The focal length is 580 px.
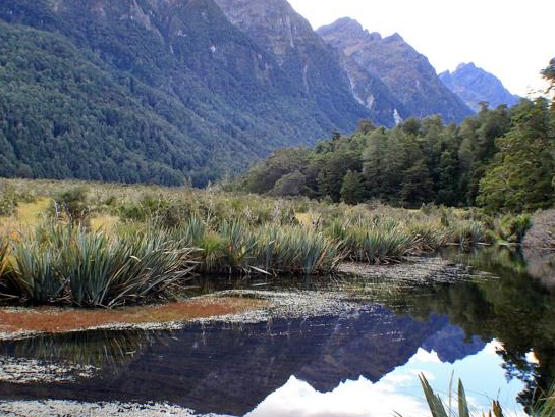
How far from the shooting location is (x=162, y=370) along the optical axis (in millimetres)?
6324

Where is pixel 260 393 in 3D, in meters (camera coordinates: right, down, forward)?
(-0.18, 1.93, 6.02)

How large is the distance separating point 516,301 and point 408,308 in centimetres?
343

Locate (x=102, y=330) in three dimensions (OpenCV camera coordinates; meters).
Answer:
(-2.43, 1.70, 7.89)

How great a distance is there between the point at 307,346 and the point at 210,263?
21.7 feet

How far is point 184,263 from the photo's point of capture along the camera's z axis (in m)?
13.1

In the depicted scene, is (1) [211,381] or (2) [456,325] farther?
(2) [456,325]

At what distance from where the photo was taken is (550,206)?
41.1 m

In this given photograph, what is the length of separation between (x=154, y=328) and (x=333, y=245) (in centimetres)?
933

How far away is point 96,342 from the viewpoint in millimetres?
7270

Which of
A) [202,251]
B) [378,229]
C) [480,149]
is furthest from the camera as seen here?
[480,149]

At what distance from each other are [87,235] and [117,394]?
189 inches

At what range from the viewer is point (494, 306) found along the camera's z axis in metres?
12.7

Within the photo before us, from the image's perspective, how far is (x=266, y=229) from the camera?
51.2 feet

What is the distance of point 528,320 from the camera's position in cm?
1111

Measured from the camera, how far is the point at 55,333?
7.48 metres

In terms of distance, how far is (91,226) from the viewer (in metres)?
13.1

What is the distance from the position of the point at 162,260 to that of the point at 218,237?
3.80 meters

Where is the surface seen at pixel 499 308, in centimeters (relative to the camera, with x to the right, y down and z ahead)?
(470, 212, 1245)

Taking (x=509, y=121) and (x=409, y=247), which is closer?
(x=409, y=247)

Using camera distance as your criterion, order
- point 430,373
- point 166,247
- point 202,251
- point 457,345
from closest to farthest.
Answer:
point 430,373, point 457,345, point 166,247, point 202,251

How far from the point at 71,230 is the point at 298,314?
14.2ft
